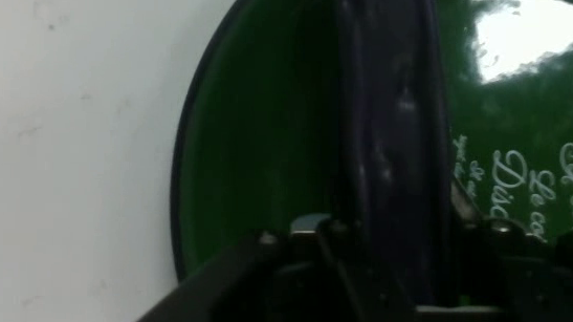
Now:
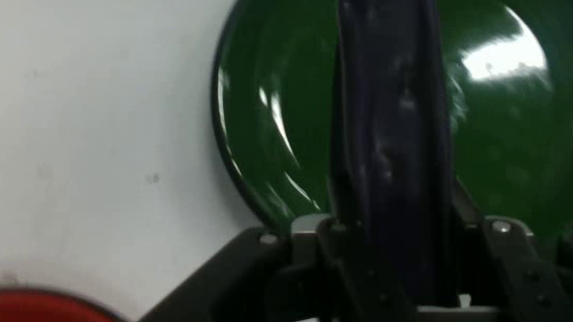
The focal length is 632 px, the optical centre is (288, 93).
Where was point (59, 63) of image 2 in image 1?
out of view
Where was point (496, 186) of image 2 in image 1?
out of view
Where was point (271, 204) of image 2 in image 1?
out of view
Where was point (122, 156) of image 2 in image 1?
[41, 312]
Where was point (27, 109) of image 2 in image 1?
out of view
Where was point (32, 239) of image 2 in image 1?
out of view
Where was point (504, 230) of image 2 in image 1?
on the gripper
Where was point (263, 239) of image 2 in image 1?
on the gripper
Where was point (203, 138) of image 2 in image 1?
[168, 279]
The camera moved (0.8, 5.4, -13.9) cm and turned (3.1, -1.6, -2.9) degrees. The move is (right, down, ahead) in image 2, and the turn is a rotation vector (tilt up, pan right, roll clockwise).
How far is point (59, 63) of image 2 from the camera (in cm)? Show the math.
Same point in image 1: out of view, so can't triangulate
Depth by eye ≈ 40.7 cm
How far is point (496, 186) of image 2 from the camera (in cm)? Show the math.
Same point in image 1: out of view, so can't triangulate
Depth by eye ≈ 34.3 cm
